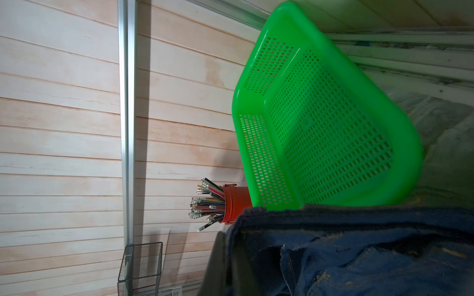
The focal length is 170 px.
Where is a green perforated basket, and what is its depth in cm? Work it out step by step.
Position in the image: (329, 145)
Edges: (250, 193), (366, 76)
Apparent size = sqrt((366 - 250)^2 + (193 - 76)^2) = 165 px
Physical size ≈ 26.5 cm
Distance = focal length * physical size / apparent size = 170 * 26.5 / 165 = 27.3 cm
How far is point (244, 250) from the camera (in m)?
0.077
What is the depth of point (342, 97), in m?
0.284
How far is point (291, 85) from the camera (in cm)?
40.1
